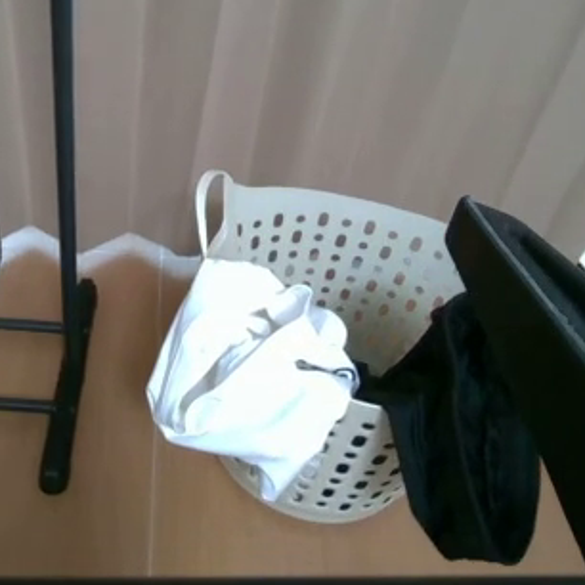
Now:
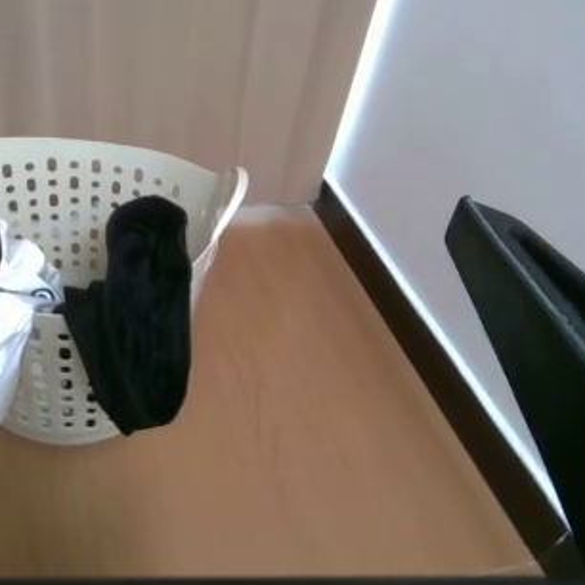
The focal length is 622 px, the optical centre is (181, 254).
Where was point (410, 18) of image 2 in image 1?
out of view
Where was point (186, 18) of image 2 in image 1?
[477, 80]
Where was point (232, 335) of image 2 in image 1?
hidden
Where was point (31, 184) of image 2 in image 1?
[297, 236]
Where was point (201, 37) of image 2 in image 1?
[488, 101]
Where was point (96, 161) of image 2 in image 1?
[371, 222]
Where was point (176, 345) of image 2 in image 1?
[523, 469]
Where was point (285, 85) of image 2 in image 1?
[564, 160]
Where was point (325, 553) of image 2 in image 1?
out of view
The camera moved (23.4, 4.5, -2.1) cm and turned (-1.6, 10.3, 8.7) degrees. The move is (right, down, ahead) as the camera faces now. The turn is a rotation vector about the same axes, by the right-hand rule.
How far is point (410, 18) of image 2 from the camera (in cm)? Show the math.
Match in image 1: out of view, so can't triangulate
Depth by eye ≈ 105.0 cm
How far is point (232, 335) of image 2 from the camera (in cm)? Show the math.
Match in image 1: hidden, so can't triangulate
Depth by eye ≈ 112.8 cm
